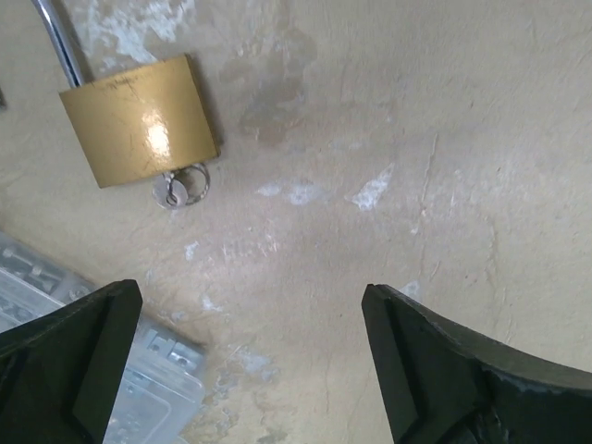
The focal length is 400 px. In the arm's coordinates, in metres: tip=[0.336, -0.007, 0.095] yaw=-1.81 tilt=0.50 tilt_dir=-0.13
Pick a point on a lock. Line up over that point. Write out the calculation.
Lock: at (142, 119)
Spot straight below the gripper: (265, 218)
Gap right in the image ≈ -0.059 m
Gap up in the image ≈ 0.055 m
Image right, in the arm's axes = (cos(yaw), sin(yaw)) = (cos(-1.81), sin(-1.81)) = (-0.237, -0.972)
Image up, in the arm's axes = (-sin(yaw), cos(yaw)) = (0.972, -0.237)
Move = gap right × image right + gap up × image up = -0.059 × (-0.237, -0.972) + 0.055 × (0.972, -0.237) = (0.067, 0.044) m
Goal = tip + move = (0.336, -0.007) + (0.067, 0.044) = (0.403, 0.037) m
Distance to move = √(0.067² + 0.044²) = 0.080 m
Lined up before the move (within 0.02 m)? 0.080 ≥ 0.02, so no
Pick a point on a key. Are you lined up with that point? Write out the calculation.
Key: at (181, 189)
Spot straight below the gripper: (265, 218)
Gap right in the image ≈ -0.044 m
Gap up in the image ≈ 0.018 m
Image right, in the arm's axes = (cos(yaw), sin(yaw)) = (cos(-1.81), sin(-1.81)) = (-0.237, -0.972)
Image up, in the arm's axes = (-sin(yaw), cos(yaw)) = (0.972, -0.237)
Move = gap right × image right + gap up × image up = -0.044 × (-0.237, -0.972) + 0.018 × (0.972, -0.237) = (0.028, 0.039) m
Goal = tip + move = (0.336, -0.007) + (0.028, 0.039) = (0.364, 0.032) m
Distance to move = √(0.028² + 0.039²) = 0.048 m
Lined up (within 0.02 m)? 0.048 ≥ 0.02, so no
